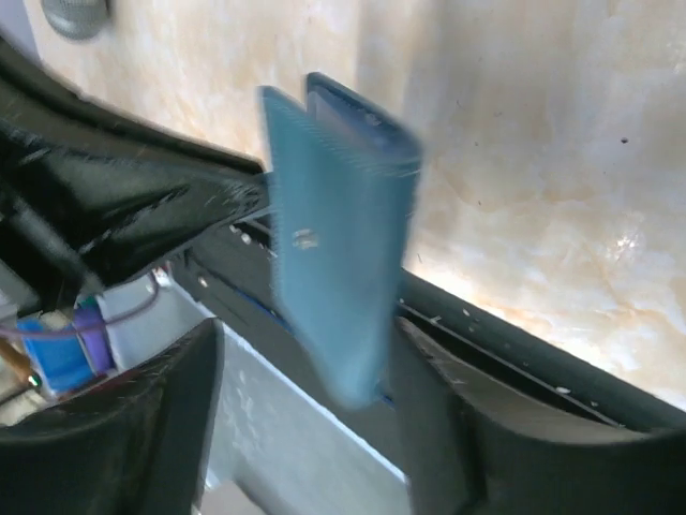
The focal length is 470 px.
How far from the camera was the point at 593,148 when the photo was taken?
17.1 cm

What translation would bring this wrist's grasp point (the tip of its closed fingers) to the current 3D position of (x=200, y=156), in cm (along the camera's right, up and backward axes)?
(-4.5, 6.3, -3.7)

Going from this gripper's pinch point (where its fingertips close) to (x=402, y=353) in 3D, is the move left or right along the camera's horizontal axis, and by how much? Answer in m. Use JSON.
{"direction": "right", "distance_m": 0.028}

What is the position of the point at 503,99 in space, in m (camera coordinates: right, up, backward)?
(0.063, 0.063, -0.188)

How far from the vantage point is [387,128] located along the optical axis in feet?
0.435

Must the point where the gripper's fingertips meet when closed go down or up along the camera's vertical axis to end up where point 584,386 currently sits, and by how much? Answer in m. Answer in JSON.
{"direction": "down", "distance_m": 0.037}

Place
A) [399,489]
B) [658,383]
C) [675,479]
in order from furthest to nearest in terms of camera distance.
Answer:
[399,489] > [658,383] > [675,479]

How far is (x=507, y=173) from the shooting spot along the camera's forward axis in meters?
0.197

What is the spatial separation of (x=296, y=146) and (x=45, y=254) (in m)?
0.103

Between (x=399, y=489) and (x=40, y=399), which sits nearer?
(x=399, y=489)

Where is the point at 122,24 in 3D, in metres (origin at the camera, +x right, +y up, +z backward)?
(-0.189, 0.200, -0.386)

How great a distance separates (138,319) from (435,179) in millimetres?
583

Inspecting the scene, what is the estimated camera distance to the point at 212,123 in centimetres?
34.3

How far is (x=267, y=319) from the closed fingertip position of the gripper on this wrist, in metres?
0.243

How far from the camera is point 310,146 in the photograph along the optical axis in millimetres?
143

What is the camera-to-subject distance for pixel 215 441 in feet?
2.016

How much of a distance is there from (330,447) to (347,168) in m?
0.318

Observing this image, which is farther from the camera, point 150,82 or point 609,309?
point 150,82

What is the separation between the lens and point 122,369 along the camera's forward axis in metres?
0.894

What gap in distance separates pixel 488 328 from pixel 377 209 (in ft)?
0.460

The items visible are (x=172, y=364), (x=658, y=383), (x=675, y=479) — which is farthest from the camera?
(x=658, y=383)

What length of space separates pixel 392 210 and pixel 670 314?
0.121 m

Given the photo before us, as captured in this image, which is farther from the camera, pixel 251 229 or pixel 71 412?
pixel 251 229

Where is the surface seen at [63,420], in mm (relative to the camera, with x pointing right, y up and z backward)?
(-42, -24, -67)

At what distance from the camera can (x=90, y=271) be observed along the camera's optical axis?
6.97 inches

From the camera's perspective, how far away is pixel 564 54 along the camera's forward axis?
16.7 centimetres

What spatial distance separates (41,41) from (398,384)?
2.123ft
